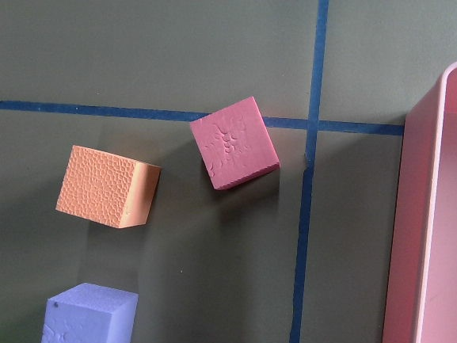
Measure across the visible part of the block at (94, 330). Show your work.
Physical size ≈ 7.9 cm
Opposite edges: (45, 322), (130, 337)
Apparent size = √((130 - 45)² + (337 - 322)²) = 86 px
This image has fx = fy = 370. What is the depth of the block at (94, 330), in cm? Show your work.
Distance = focal length · physical size / apparent size = 370 · 7.9 / 86 = 34.0 cm
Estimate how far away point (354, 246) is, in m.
0.36
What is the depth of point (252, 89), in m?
0.37
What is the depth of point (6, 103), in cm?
39.0
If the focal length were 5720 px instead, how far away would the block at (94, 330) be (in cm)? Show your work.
Distance = focal length · physical size / apparent size = 5720 · 7.9 / 86 = 525.4 cm
